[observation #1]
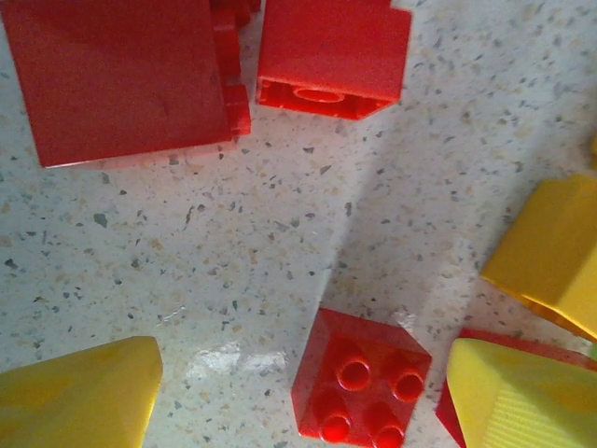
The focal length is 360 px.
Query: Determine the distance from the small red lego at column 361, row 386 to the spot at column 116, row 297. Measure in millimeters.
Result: 75
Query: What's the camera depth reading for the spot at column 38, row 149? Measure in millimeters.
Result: 71
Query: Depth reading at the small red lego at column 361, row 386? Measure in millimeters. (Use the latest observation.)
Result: 95
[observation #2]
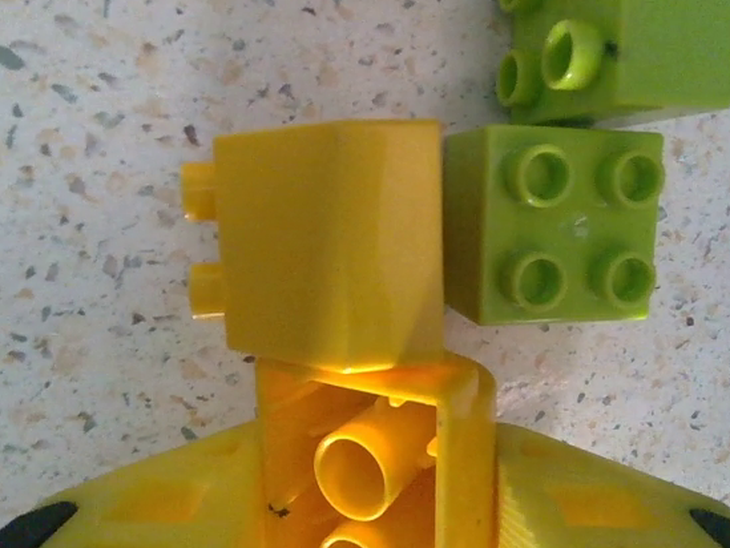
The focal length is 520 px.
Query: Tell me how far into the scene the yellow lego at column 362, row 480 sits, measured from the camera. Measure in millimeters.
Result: 75
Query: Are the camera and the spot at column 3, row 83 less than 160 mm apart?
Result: yes
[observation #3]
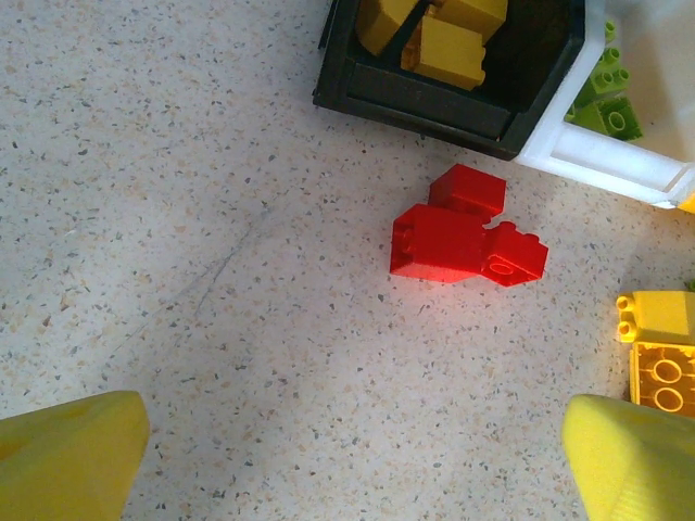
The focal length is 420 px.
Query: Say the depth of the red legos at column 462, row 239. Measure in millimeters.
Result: 217
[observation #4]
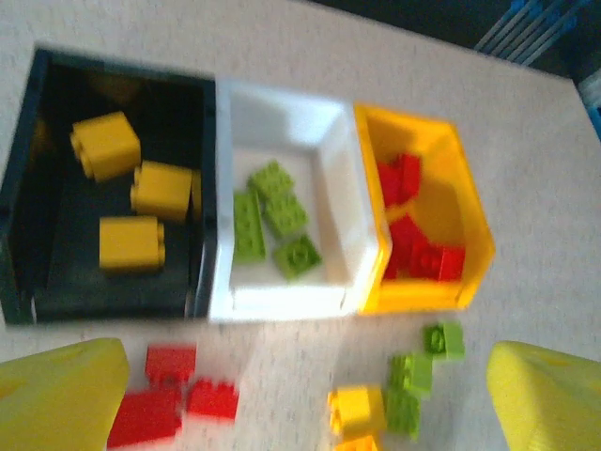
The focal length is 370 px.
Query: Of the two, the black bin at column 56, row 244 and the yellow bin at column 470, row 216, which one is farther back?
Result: yellow bin
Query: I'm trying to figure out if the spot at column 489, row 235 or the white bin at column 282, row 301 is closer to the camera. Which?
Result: white bin at column 282, row 301
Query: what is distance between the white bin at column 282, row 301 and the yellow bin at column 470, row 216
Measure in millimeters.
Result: 193
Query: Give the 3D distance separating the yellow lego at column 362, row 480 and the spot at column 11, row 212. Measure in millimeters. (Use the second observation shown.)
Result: 70
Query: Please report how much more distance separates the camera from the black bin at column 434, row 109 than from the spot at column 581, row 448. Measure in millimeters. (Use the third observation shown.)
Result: 136
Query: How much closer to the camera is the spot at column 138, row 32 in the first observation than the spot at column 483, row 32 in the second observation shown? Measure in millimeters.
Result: 24
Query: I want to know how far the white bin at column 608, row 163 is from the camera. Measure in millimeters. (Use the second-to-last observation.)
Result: 248
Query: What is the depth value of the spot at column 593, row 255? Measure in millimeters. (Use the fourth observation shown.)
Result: 496
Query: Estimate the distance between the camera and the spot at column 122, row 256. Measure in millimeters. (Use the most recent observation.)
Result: 253
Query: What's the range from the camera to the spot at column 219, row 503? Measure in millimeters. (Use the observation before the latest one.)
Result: 190
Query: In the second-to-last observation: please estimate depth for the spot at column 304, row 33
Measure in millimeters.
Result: 253
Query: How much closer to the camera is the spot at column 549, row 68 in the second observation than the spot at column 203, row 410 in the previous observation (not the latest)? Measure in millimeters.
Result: 121
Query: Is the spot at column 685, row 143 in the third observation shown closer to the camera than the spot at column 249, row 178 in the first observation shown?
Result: no
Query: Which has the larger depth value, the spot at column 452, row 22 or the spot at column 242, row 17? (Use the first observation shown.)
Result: spot at column 452, row 22
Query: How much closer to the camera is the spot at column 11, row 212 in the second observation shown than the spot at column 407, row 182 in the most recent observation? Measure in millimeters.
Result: 292
